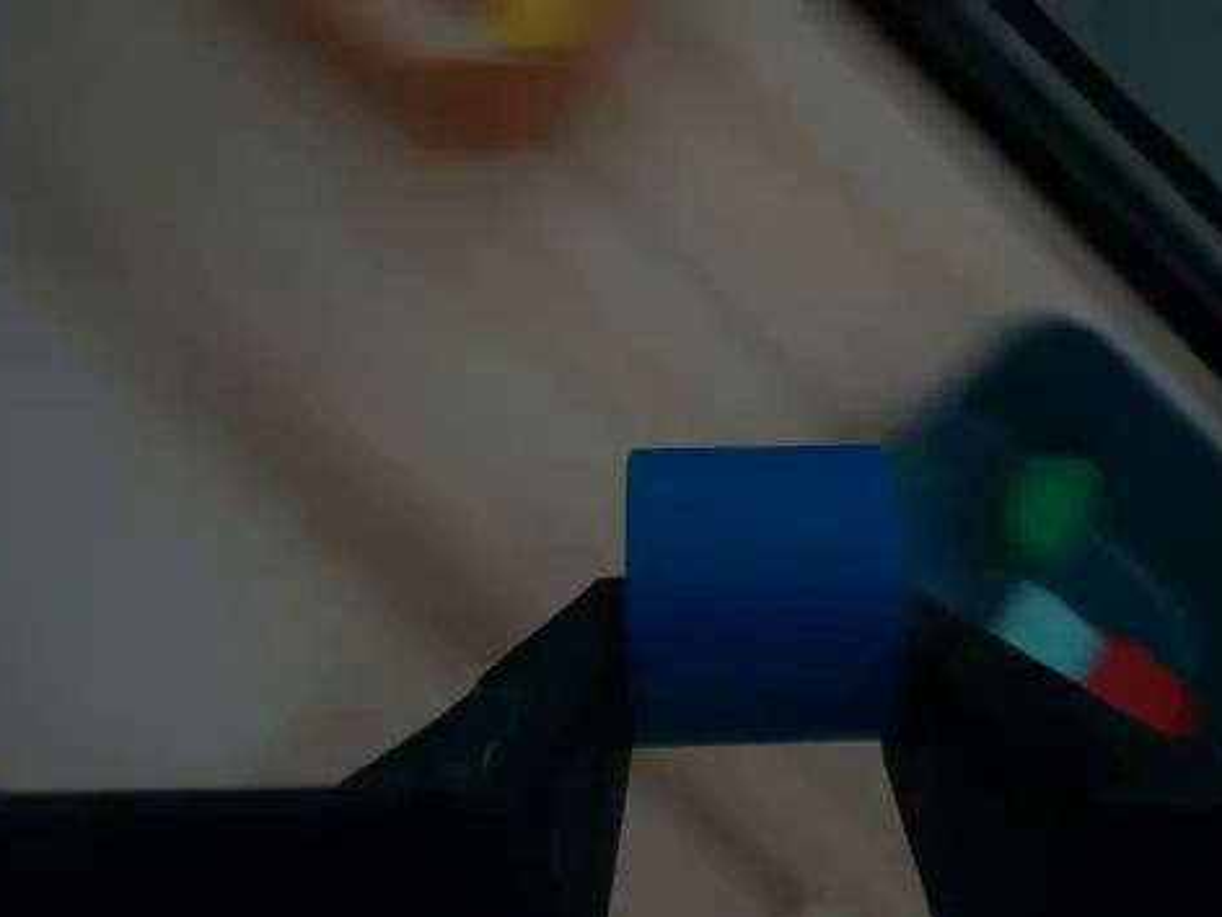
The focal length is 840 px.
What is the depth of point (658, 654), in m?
0.087
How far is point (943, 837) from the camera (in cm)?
8.2
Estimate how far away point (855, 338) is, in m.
0.295
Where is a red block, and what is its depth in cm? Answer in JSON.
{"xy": [1130, 682], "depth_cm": 27.0}
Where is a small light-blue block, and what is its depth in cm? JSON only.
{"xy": [1044, 630], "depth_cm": 26.9}
